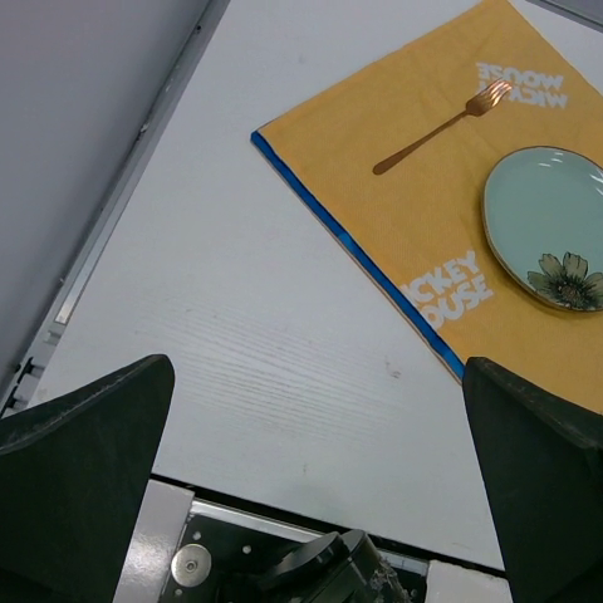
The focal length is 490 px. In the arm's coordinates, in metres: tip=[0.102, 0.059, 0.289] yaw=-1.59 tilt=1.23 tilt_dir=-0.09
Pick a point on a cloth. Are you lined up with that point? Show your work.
Cloth: pixel (407, 222)
Going straight down, the gripper lands at: (263, 441)
Offset right in the picture ≈ 0.134 m
Offset up in the picture ≈ 0.219 m
Picture right, in the arm's axes = (cos(yaw), sin(yaw)) = (cos(-1.59), sin(-1.59)) = (-0.019, -1.000)
Picture up, in the arm's axes = (-sin(yaw), cos(yaw)) = (1.000, -0.019)
Move = offset right × picture right + offset up × picture up = 0.134 × (-0.019, -1.000) + 0.219 × (1.000, -0.019) = (0.216, -0.138) m
Goal = tip + move = (0.102, 0.059) + (0.216, -0.138) = (0.318, -0.079) m
Distance to move = √(0.216² + (-0.138)²) = 0.256 m
Lined up (within 0.02 m)? 0.256 ≥ 0.02, so no
